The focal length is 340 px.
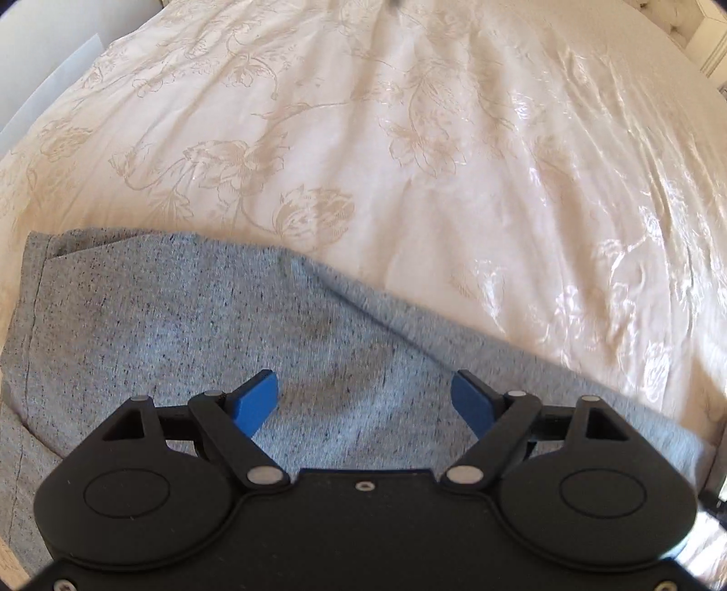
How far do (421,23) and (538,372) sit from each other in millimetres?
518

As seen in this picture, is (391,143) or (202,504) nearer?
(202,504)

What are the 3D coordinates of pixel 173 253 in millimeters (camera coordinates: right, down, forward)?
(-145, -33, 220)

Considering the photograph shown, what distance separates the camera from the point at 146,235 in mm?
224

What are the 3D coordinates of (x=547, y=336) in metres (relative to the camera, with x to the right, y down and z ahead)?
(0.146, 0.032, 0.250)

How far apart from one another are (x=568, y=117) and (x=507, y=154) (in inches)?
6.38

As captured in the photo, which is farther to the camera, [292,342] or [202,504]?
[292,342]

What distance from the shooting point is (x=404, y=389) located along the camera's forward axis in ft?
0.661

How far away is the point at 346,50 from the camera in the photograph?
0.353 meters

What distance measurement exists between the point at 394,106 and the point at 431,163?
8.7 centimetres

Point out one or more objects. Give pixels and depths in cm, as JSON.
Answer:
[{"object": "gray pants", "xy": [181, 328], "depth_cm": 20.1}, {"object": "cream bedspread", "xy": [409, 136], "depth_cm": 30.3}]

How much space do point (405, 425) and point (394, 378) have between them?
3.0 centimetres

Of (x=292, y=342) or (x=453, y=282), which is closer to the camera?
(x=292, y=342)

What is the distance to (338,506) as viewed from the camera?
2.07 inches

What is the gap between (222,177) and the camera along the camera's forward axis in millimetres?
270

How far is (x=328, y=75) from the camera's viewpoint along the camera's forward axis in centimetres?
32.9

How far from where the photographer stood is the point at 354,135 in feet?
0.974

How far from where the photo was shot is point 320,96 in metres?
0.314
